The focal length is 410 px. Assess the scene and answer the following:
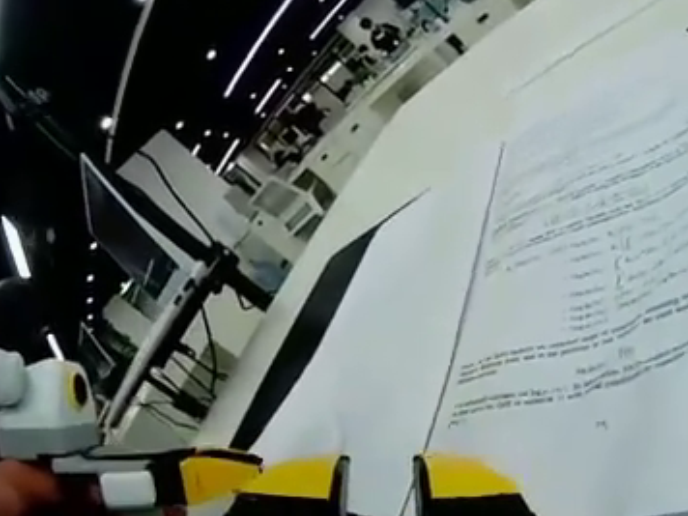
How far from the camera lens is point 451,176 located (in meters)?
0.369

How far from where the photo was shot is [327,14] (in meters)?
5.287

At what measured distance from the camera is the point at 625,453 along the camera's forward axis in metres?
0.083

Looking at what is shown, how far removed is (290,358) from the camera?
398mm

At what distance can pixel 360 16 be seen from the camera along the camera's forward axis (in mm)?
5348

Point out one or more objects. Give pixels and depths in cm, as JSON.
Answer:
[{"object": "printed page", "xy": [667, 292], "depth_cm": 10.4}]

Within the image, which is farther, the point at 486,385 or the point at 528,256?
the point at 528,256

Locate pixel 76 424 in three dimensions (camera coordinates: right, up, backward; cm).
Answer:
(-18.0, -10.6, -21.3)

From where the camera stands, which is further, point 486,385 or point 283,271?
point 283,271

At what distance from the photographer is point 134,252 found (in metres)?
0.632

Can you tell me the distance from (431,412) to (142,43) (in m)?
3.907

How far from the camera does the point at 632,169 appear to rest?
0.518 feet

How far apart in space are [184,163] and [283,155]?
4.317ft

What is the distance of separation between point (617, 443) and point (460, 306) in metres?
0.125

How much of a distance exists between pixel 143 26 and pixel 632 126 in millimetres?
3606

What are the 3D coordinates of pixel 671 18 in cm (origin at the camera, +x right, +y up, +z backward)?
(27.0, 21.2, -21.6)

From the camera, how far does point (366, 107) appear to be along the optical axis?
268.9cm

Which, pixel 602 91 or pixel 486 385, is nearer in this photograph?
pixel 486 385
